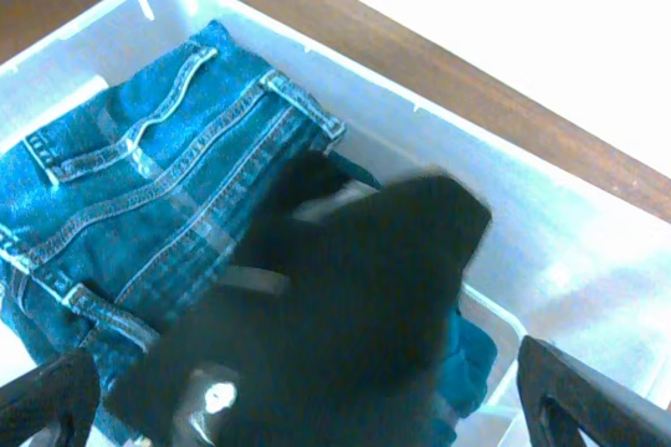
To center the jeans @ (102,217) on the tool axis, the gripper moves 114 millimetres to the left and 28 millimetres down.
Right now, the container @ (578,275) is 186 millimetres from the gripper tips.
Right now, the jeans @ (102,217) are 191 millimetres from the gripper tips.
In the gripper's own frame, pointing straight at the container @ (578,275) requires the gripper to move down.
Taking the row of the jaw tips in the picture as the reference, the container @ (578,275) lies above it.
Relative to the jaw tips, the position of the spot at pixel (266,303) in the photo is higher.
